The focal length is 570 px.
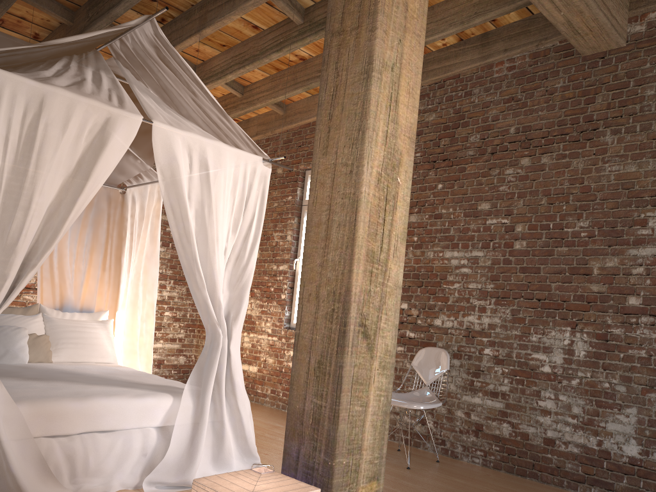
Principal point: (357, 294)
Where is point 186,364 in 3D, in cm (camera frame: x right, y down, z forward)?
(-221, 91, 735)

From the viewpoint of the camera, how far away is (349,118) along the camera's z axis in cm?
209

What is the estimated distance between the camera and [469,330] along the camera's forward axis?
15.3ft

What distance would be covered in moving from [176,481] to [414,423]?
1969 millimetres

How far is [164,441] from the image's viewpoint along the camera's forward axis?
345cm

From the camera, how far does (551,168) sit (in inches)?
170

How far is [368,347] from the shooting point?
6.81 ft

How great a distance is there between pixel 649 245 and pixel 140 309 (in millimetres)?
4048

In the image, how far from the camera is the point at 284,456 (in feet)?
7.08

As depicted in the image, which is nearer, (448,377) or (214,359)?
(214,359)

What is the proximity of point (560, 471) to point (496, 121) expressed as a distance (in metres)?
2.80

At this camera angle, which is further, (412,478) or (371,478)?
(412,478)

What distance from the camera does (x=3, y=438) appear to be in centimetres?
267

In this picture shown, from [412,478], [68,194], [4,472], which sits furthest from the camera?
[412,478]

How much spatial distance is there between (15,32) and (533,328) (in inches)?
209

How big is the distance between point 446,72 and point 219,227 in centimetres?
270

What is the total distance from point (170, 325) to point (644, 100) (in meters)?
5.70

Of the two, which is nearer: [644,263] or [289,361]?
[644,263]

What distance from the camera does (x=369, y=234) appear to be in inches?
80.9

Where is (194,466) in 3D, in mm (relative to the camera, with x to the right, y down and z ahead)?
(-947, 1007, 3324)

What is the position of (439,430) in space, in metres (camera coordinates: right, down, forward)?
(0.71, 1.14, 4.77)

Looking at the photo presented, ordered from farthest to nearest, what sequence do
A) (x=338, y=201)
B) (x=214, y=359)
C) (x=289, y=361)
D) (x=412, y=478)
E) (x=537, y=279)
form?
(x=289, y=361) → (x=537, y=279) → (x=412, y=478) → (x=214, y=359) → (x=338, y=201)

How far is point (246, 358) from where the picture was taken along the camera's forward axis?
262 inches
